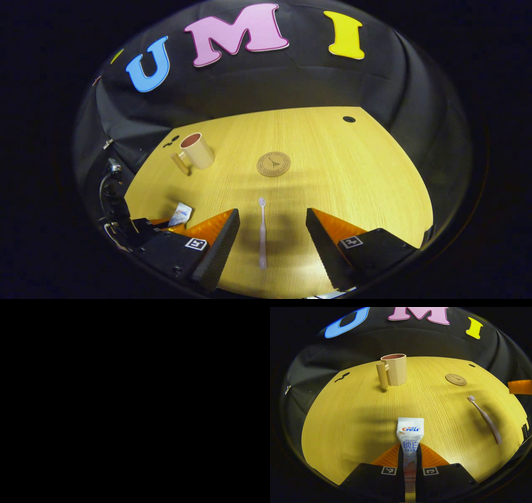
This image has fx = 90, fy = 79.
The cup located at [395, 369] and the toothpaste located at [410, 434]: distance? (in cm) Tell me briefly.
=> Just about 19.5 cm.
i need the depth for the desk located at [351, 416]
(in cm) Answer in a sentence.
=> The depth is 20.6 cm.
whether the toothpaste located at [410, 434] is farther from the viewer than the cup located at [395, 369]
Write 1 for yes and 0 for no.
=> 0
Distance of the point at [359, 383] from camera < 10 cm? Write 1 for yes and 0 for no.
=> 0
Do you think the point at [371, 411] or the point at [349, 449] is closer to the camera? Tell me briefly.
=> Looks like the point at [349, 449].
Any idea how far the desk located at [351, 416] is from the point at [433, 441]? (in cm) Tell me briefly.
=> 20.9 cm or so.
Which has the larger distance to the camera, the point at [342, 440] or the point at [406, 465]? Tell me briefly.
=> The point at [342, 440], I'd say.
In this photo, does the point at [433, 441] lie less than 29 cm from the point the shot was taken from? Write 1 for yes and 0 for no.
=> 1
